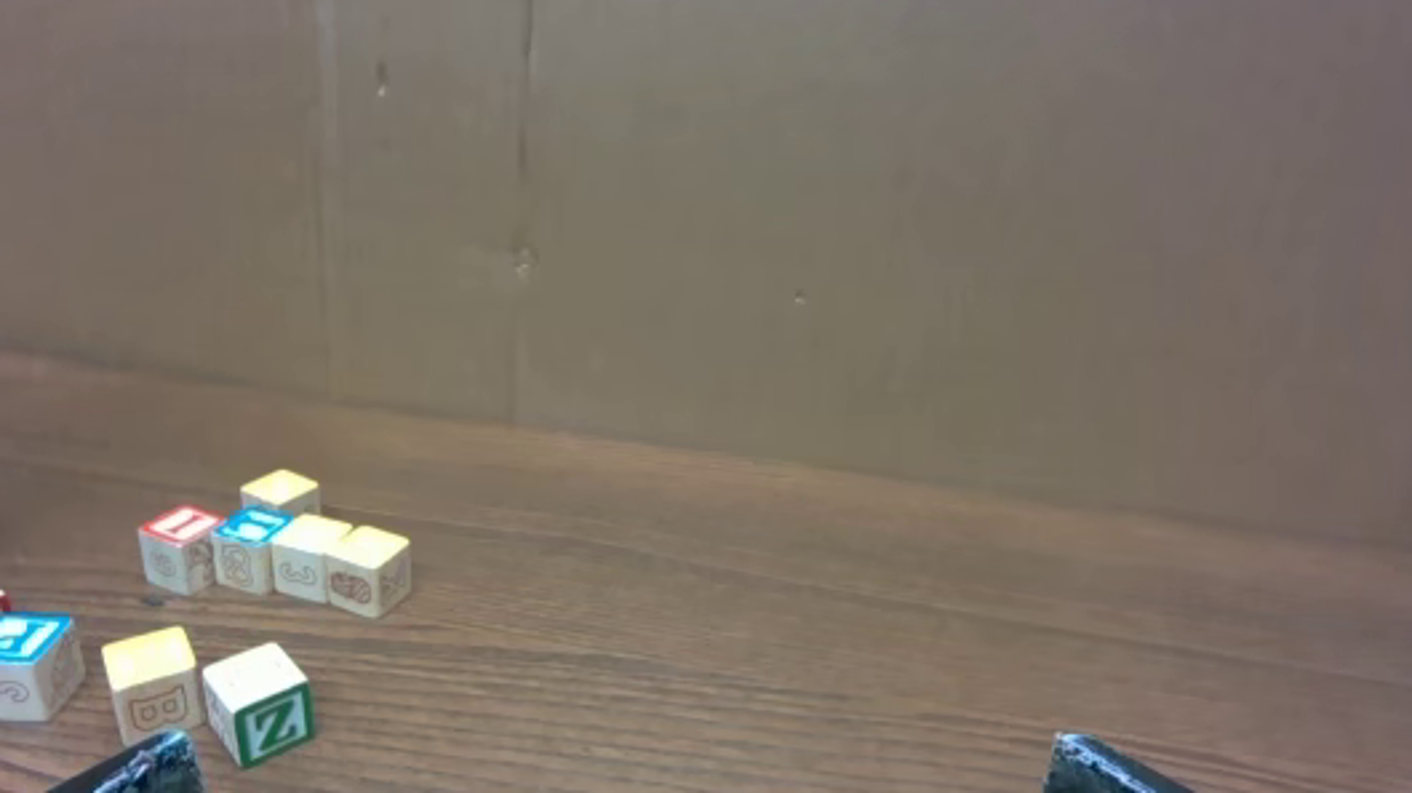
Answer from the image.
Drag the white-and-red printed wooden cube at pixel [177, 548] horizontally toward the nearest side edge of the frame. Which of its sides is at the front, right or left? Left
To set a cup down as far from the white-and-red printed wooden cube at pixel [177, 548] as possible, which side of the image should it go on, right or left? Right
